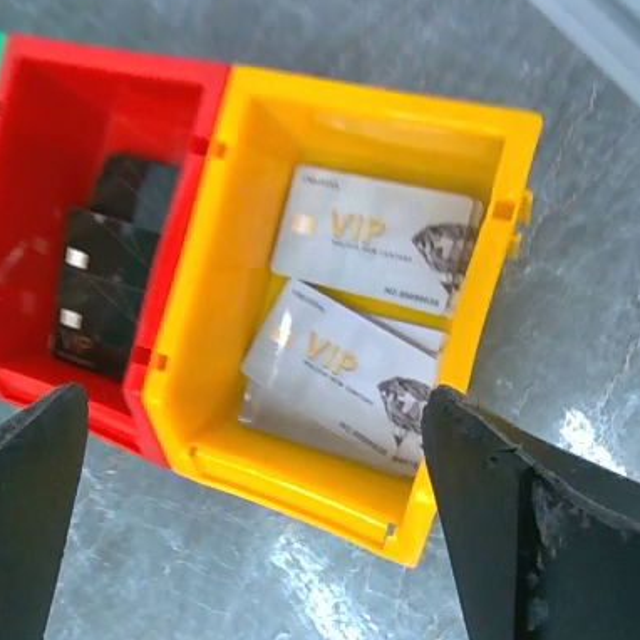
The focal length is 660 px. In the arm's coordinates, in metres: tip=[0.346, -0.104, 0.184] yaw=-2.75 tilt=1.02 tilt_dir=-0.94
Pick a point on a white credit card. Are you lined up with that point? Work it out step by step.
White credit card: pixel (377, 238)
Spot straight below the gripper: (386, 391)
Gap right in the image ≈ 0.000 m
Gap up in the image ≈ 0.070 m
Image right, in the arm's axes = (cos(yaw), sin(yaw)) = (cos(-2.75), sin(-2.75)) = (-0.924, -0.382)
Image up, in the arm's axes = (-sin(yaw), cos(yaw)) = (0.382, -0.924)
Move = gap right × image right + gap up × image up = 0.000 × (-0.924, -0.382) + 0.070 × (0.382, -0.924) = (0.027, -0.065) m
Target = tip + move = (0.346, -0.104) + (0.027, -0.065) = (0.373, -0.169) m
Distance to move = √(0.027² + (-0.065)²) = 0.070 m
Lined up (within 0.02 m)? 0.070 ≥ 0.02, so no
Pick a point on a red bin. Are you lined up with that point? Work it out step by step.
Red bin: pixel (76, 104)
Spot straight below the gripper: (386, 391)
Gap right in the image ≈ -0.147 m
Gap up in the image ≈ 0.147 m
Image right, in the arm's axes = (cos(yaw), sin(yaw)) = (cos(-2.75), sin(-2.75)) = (-0.924, -0.382)
Image up, in the arm's axes = (-sin(yaw), cos(yaw)) = (0.382, -0.924)
Move = gap right × image right + gap up × image up = -0.147 × (-0.924, -0.382) + 0.147 × (0.382, -0.924) = (0.192, -0.080) m
Target = tip + move = (0.346, -0.104) + (0.192, -0.080) = (0.538, -0.184) m
Distance to move = √(0.192² + (-0.080)²) = 0.208 m
Lined up (within 0.02 m)? 0.208 ≥ 0.02, so no
